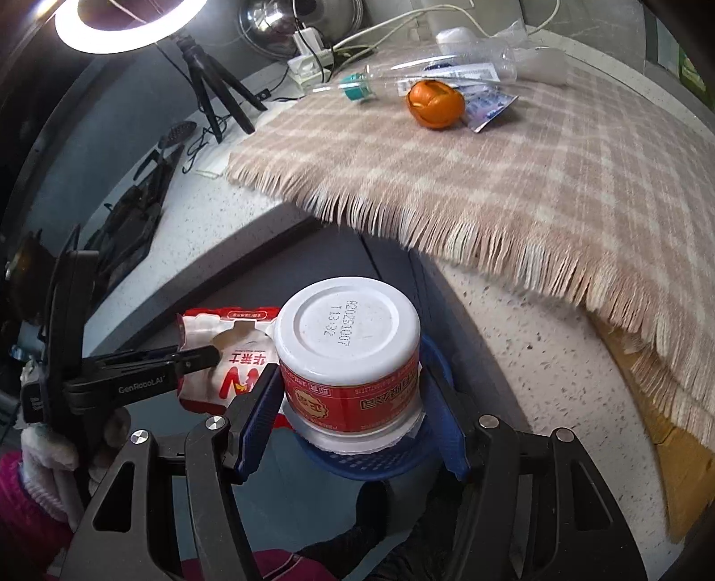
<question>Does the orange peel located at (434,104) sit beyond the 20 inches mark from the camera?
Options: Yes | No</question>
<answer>No</answer>
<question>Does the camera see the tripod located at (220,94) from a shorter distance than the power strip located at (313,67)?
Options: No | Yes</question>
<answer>Yes</answer>
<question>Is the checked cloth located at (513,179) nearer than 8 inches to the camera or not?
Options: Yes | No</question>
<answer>Yes</answer>
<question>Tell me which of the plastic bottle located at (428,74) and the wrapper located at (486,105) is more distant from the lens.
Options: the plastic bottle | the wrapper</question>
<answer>the plastic bottle</answer>
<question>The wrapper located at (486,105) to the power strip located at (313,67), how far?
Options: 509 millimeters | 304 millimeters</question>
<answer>304 millimeters</answer>
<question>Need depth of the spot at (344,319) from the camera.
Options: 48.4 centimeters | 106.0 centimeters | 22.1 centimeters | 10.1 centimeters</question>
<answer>10.1 centimeters</answer>
